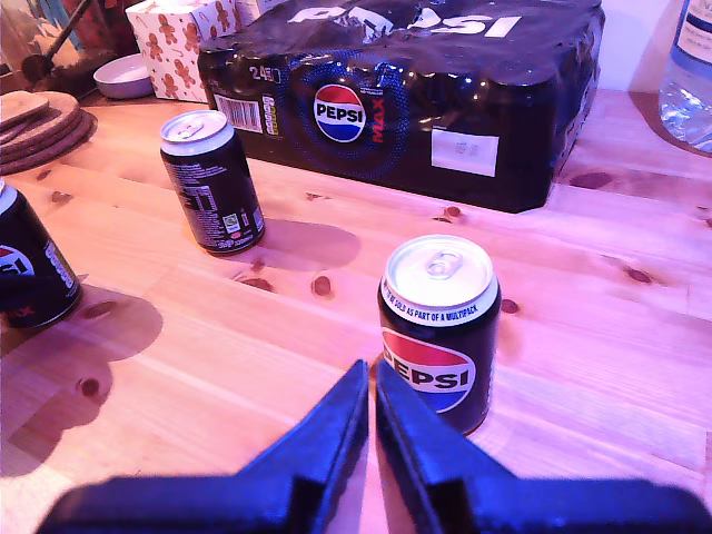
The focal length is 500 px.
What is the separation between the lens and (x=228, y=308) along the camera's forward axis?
1.358 ft

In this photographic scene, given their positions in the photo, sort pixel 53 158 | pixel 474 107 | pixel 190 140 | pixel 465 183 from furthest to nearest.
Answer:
pixel 53 158 → pixel 465 183 → pixel 474 107 → pixel 190 140

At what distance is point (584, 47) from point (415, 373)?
0.374 metres

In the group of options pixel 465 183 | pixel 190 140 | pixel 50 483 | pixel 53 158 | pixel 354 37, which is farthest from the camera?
pixel 53 158

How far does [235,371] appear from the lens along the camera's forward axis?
0.365 metres

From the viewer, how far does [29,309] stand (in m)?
0.401

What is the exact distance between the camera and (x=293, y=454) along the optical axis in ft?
0.277

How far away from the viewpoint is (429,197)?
1.647 ft

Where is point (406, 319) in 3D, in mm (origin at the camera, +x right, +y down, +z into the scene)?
(21, 24, 245)

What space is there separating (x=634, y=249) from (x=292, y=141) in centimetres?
35.2

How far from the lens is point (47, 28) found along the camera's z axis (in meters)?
0.772

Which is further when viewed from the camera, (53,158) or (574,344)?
(53,158)

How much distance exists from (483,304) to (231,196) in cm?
26.4

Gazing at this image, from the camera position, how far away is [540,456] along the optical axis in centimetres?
29.6

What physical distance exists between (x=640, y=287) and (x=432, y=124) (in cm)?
21.8

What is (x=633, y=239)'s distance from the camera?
42.6cm

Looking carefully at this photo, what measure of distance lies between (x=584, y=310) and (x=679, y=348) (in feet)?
0.208

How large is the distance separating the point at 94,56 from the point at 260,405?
2.473ft

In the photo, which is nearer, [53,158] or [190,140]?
[190,140]

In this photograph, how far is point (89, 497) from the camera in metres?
0.055

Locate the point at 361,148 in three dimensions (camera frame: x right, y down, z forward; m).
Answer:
(-0.002, -0.123, 0.508)

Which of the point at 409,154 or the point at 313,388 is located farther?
the point at 409,154

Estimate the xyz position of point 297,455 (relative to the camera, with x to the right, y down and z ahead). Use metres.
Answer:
(-0.011, 0.031, 0.084)
